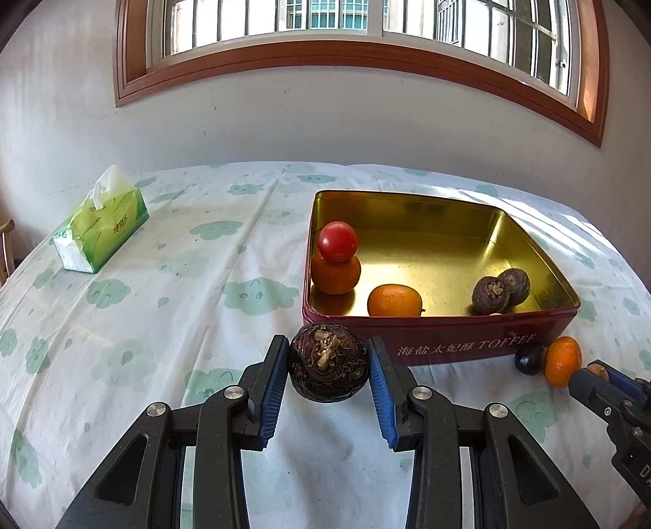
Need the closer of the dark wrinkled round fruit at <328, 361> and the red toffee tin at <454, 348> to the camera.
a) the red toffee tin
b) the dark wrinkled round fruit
b
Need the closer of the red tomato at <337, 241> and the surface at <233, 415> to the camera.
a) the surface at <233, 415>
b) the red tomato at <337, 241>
a
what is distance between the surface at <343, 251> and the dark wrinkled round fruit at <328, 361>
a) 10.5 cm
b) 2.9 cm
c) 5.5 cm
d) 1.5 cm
a
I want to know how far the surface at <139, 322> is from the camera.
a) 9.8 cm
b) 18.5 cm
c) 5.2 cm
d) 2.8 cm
b
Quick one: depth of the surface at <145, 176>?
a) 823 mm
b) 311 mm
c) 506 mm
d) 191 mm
c
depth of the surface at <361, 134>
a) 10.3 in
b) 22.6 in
b
